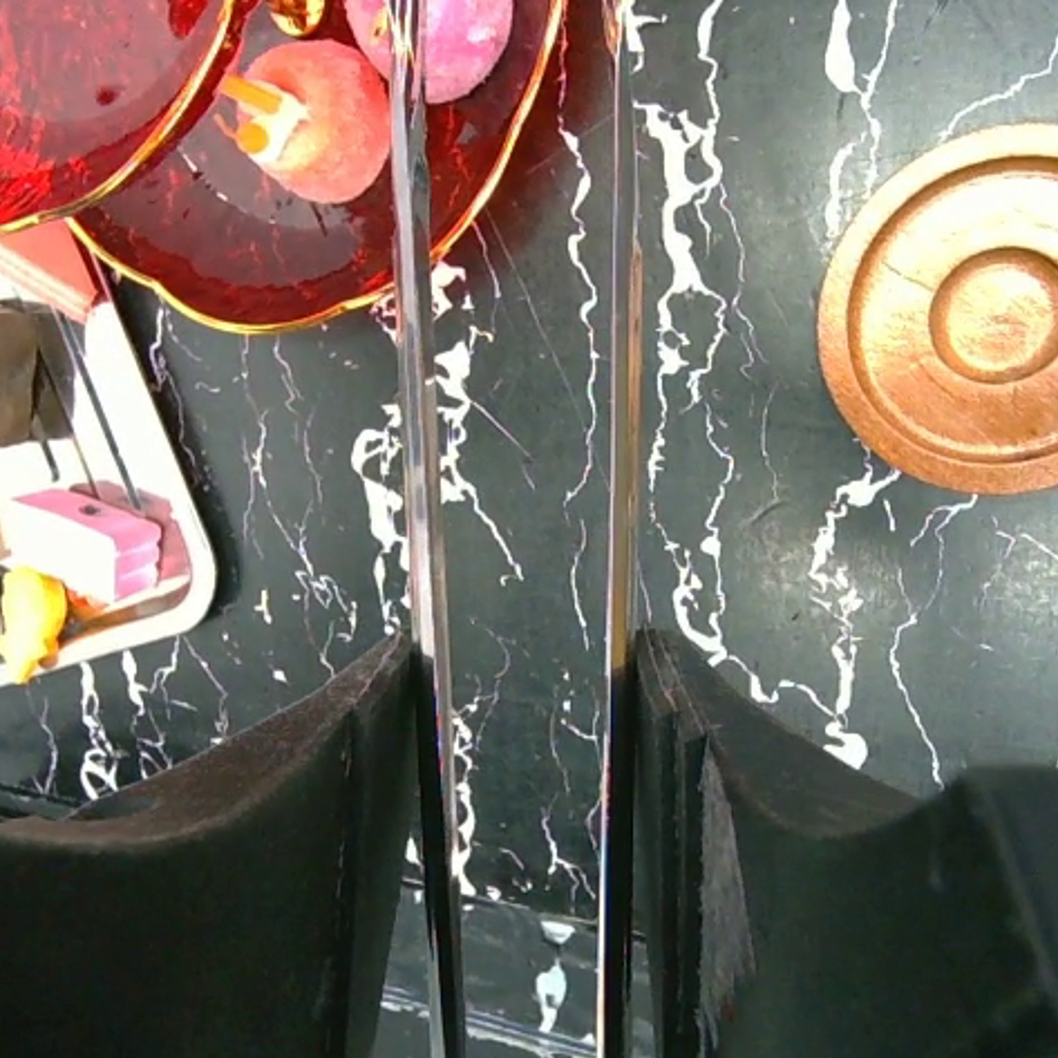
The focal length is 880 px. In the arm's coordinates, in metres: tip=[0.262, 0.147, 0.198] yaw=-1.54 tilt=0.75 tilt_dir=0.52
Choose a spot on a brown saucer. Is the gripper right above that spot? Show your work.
Brown saucer: at (1018, 300)
Going straight down, the gripper lands at: (748, 484)
Error right in the picture ~ 0.081 m
Error up in the picture ~ 0.063 m
Picture right, in the arm's axes = (cos(yaw), sin(yaw)) = (cos(-1.54), sin(-1.54)) = (0.031, -1.000)
Picture up, in the arm's axes = (-sin(yaw), cos(yaw)) = (1.000, 0.031)
Move = error right * picture right + error up * picture up = 0.081 * (0.031, -1.000) + 0.063 * (1.000, 0.031) = (0.066, -0.079) m
New position = tip + move = (0.262, 0.147) + (0.066, -0.079) = (0.328, 0.068) m
Distance to move = sqrt(0.066**2 + (-0.079)**2) = 0.103 m
Lined up (within 0.02 m)? 0.103 >= 0.02, so no
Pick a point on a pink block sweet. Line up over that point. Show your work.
Pink block sweet: at (95, 546)
Going straight down, the gripper lands at: (748, 484)
Error right in the picture ~ -0.290 m
Error up in the picture ~ -0.043 m
Picture right, in the arm's axes = (cos(yaw), sin(yaw)) = (cos(-1.54), sin(-1.54)) = (0.031, -1.000)
Picture up, in the arm's axes = (-sin(yaw), cos(yaw)) = (1.000, 0.031)
Move = error right * picture right + error up * picture up = -0.290 * (0.031, -1.000) + (-0.043) * (1.000, 0.031) = (-0.052, 0.289) m
New position = tip + move = (0.262, 0.147) + (-0.052, 0.289) = (0.210, 0.436) m
Distance to move = sqrt((-0.052)**2 + 0.289**2) = 0.294 m
Lined up already (within 0.02 m)? 0.294 >= 0.02, so no
